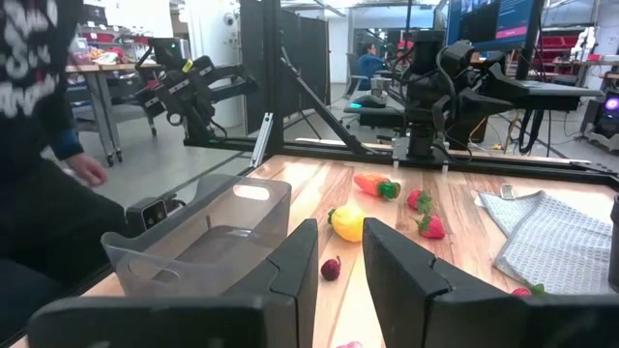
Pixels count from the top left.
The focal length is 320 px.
Moving the tupperware at (208, 243) toward the lemon at (347, 222): is that a move to the left or to the right in this view?
Answer: right
In the direction the gripper is pointing, would moving 550 millimeters take the fingertips beyond the tupperware at (208, 243)? True or false?
Answer: true
